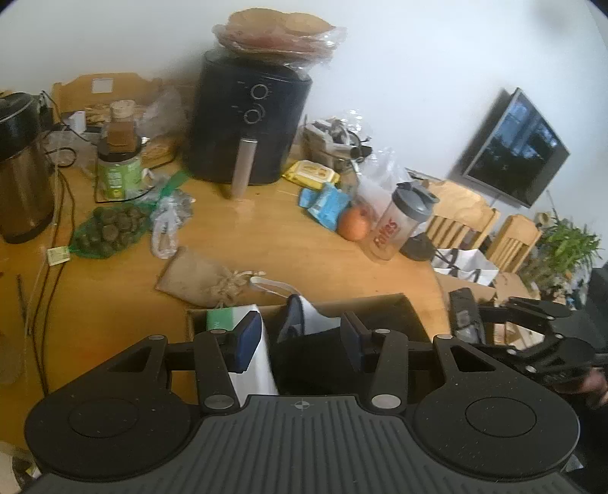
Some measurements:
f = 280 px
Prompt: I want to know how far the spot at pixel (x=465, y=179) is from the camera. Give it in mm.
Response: ~1297 mm.

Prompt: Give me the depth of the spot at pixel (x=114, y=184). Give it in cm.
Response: ~45.3 cm.

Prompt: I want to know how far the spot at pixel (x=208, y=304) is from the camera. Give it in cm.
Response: ~41.2 cm.

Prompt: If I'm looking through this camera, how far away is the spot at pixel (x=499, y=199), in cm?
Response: ~148.0 cm.

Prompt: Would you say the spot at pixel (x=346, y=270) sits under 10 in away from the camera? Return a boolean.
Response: False

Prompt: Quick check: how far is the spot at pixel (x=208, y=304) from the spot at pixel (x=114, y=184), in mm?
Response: ~312 mm.

